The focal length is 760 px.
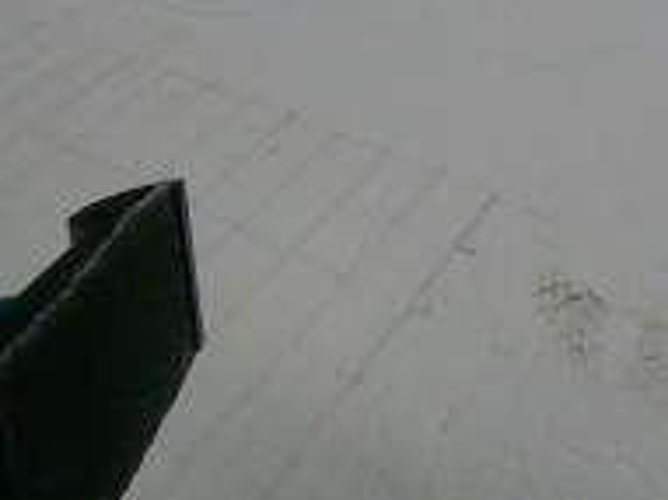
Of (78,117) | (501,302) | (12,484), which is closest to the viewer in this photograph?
(12,484)

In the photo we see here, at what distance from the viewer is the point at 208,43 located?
0.969 ft

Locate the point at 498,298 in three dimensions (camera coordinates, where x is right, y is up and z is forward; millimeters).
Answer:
(42, -12, 192)

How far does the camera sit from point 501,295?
0.192m

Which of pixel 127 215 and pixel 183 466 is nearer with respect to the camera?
pixel 127 215

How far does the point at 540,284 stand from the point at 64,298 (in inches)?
5.50

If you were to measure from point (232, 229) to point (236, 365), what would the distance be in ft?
0.155

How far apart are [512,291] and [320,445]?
0.200 ft

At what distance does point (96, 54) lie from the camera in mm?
301

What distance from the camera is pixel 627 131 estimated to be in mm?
226

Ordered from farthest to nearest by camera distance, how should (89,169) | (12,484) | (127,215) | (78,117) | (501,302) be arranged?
(78,117), (89,169), (501,302), (127,215), (12,484)

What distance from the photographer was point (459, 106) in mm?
246

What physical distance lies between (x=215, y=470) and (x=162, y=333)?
85 millimetres

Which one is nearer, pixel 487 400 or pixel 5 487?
pixel 5 487

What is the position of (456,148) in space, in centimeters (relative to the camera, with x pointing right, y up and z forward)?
(3.8, 3.2, 23.2)

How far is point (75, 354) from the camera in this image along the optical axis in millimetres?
78

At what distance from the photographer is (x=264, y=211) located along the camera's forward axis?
227 millimetres

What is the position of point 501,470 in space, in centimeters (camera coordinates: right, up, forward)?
(3.6, -4.6, 16.2)

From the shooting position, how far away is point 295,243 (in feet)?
0.710

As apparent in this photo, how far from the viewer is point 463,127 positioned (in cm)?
23.9

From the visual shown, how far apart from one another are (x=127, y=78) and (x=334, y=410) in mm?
165

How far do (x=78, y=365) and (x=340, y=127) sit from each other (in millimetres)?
179

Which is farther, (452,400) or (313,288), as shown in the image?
(313,288)
